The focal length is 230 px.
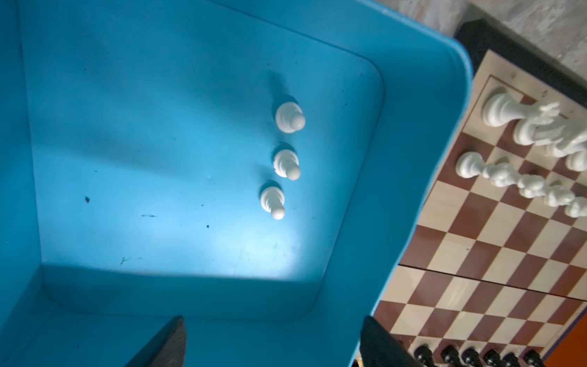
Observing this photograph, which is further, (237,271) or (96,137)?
(237,271)

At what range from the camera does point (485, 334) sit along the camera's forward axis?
0.801ft

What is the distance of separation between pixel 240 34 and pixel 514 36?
0.173m

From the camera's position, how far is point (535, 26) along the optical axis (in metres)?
0.168

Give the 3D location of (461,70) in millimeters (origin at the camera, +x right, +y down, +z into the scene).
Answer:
(63, -40, 97)

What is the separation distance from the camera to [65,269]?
5.12 inches

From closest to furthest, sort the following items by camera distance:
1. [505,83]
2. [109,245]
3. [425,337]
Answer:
1. [109,245]
2. [505,83]
3. [425,337]

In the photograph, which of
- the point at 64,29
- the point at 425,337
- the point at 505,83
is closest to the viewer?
the point at 64,29

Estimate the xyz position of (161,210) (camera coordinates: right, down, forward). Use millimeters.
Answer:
(-80, 15, 136)

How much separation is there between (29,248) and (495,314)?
36.5 centimetres

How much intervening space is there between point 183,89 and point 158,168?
4.3 centimetres

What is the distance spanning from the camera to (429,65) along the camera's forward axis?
0.108 meters

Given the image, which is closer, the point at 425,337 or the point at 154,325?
the point at 154,325

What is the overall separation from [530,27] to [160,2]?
0.720 feet

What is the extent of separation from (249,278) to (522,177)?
18.8 centimetres

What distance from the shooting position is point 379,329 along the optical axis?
0.085 meters

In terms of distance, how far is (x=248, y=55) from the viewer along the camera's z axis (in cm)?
12.4

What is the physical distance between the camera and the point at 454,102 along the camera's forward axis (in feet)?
0.339

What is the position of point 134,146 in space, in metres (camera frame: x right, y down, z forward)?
(-0.087, -0.019, 0.121)

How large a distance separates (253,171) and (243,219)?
0.101 ft

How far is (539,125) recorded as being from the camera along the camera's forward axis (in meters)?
0.164

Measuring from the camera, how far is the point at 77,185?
119 millimetres
